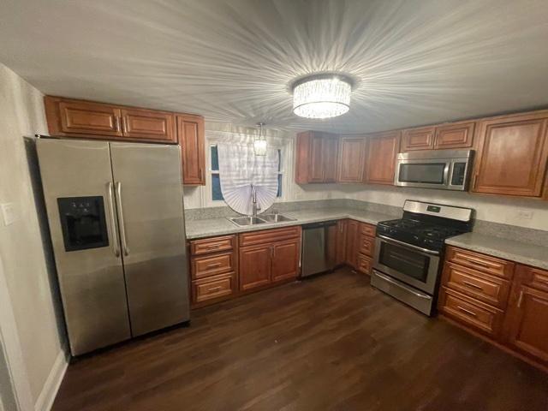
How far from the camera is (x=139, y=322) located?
2.06 meters

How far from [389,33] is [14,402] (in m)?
2.66

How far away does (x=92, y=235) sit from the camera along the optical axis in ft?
5.91

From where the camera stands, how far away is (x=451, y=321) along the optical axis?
2398 mm

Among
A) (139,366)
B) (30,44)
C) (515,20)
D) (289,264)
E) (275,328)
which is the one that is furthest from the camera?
(289,264)

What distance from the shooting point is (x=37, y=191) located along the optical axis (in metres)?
1.67

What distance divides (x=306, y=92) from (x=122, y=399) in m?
2.42

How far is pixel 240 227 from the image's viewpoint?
8.77 feet

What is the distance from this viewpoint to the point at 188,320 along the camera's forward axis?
2295 millimetres

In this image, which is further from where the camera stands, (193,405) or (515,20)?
(193,405)

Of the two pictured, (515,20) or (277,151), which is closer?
(515,20)

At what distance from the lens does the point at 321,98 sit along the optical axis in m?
1.37

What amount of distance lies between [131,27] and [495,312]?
3.35m

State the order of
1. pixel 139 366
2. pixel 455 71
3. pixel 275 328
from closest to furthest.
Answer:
pixel 455 71
pixel 139 366
pixel 275 328

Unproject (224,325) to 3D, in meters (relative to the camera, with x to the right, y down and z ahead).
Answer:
(-0.51, 1.24, 2.32)

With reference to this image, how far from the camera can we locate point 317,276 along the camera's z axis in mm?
3377

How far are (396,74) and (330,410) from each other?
7.24 ft

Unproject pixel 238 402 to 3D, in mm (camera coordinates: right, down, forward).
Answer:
(-246, 1366, 1559)

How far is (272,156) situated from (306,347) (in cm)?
248

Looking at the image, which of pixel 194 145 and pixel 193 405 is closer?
pixel 193 405

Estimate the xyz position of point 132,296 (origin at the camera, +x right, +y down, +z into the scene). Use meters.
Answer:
(-1.26, 0.81, 2.00)

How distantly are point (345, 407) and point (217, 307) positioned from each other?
5.23 feet

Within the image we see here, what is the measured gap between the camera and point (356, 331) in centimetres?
227
